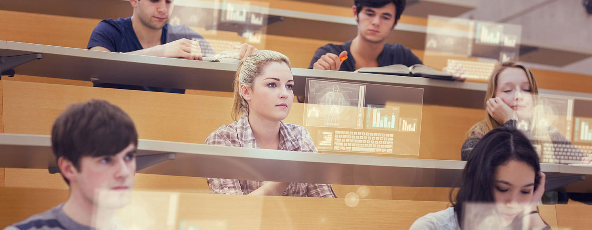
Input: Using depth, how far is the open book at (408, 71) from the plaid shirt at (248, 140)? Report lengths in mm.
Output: ~714 mm
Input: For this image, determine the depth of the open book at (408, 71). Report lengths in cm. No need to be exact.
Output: ~271 cm
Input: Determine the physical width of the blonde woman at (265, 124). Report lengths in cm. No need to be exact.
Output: ~35 cm
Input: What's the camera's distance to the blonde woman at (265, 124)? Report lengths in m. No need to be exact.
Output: ~2.47 m
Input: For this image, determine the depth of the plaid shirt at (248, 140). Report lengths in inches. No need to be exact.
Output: ~95 in
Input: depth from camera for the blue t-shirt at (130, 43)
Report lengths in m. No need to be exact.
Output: ~2.65 m
